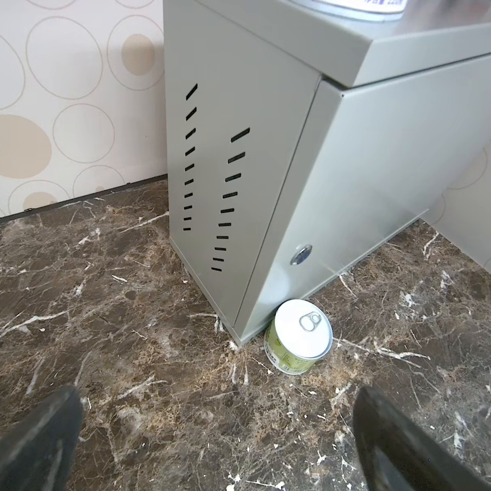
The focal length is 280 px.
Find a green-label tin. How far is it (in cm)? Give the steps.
Pixel: (298, 345)
Edge pixels: (281, 371), (315, 306)
Apparent size = √((315 − 281)² + (371 − 306)²) = 73 px
Real size ≈ 9.3 cm
Depth = focal length × real size / apparent size = 280 × 9.3 / 73 = 35.7 cm
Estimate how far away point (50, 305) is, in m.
0.40
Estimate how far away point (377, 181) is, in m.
0.27
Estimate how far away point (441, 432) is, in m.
0.35
